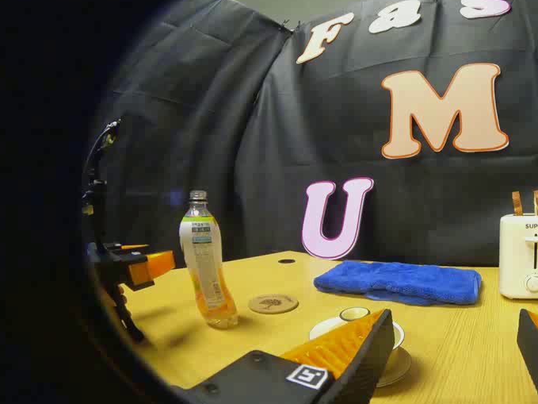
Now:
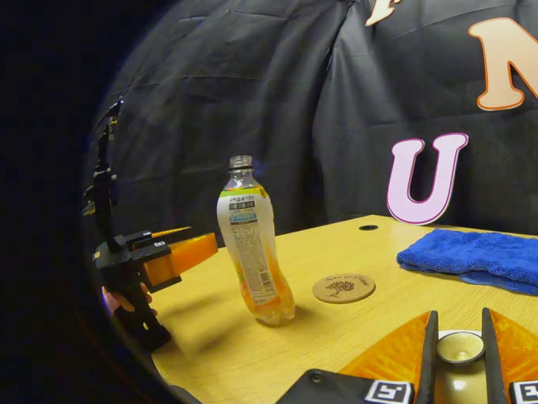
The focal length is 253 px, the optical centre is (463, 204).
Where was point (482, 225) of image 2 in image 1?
[387, 258]
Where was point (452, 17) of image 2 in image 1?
[371, 65]
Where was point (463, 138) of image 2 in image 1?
[369, 182]
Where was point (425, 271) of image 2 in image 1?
[337, 292]
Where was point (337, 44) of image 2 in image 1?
[267, 79]
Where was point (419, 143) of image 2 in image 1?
[331, 185]
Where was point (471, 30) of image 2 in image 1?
[384, 82]
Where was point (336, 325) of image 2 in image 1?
[269, 329]
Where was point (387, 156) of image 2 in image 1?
[302, 197]
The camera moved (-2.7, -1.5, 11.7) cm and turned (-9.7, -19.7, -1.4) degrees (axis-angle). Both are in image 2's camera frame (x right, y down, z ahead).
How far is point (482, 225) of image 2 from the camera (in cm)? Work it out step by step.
In image 1: (387, 258)
Lens distortion: too large to triangulate
Estimated depth ≈ 77.9 cm
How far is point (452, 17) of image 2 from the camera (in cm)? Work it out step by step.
In image 1: (371, 65)
Lens distortion: too large to triangulate
Estimated depth ≈ 62.0 cm
